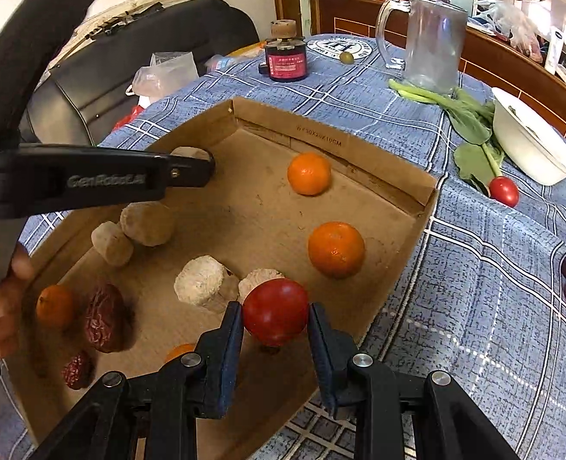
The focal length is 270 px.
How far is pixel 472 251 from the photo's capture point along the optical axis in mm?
161

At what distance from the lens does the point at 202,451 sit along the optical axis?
0.10 meters

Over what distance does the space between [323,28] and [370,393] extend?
130.7 cm

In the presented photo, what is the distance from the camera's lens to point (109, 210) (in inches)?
7.58

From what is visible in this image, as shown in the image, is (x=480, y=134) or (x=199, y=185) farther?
(x=480, y=134)

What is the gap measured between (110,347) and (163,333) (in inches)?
1.41

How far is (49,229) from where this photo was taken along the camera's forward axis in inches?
7.85

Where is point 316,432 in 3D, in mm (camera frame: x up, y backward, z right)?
(-106, -109, 19)

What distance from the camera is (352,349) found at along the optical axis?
8.6 cm

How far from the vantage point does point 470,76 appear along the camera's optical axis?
35.6 cm

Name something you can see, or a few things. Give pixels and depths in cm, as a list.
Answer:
- red tomato [275, 309]: 10.6 cm
- cardboard box [398, 239]: 17.2 cm
- blue tablecloth [492, 287]: 14.3 cm

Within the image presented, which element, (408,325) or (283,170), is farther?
(283,170)

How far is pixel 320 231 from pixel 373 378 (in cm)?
9.4

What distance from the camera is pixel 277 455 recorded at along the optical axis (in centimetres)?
10.2

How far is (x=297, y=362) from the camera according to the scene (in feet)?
0.43

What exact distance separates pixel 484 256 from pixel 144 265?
25.2 centimetres

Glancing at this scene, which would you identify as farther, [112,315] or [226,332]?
[112,315]

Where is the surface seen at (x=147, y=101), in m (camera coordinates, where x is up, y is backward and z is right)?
(0.383, -0.641, -0.394)
